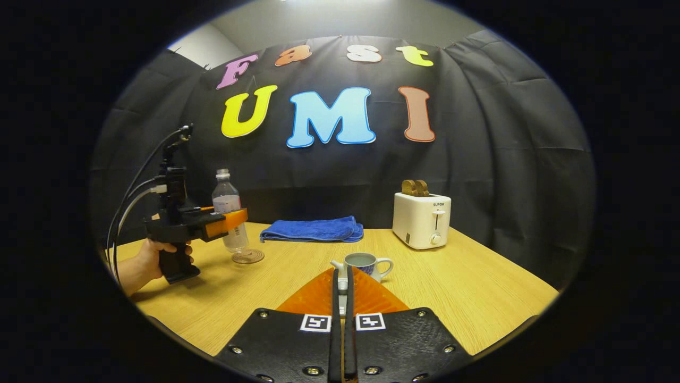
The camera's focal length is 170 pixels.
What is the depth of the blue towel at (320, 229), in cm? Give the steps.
Physical span ≈ 35.1 cm
Endpoints: (265, 229), (363, 229)
Apparent span = 363 - 265 = 98 px
Distance = focal length · physical span / apparent span = 170 · 35.1 / 98 = 60.9 cm
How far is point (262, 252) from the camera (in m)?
0.419
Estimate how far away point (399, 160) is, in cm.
63.3
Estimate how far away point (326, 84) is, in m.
0.614
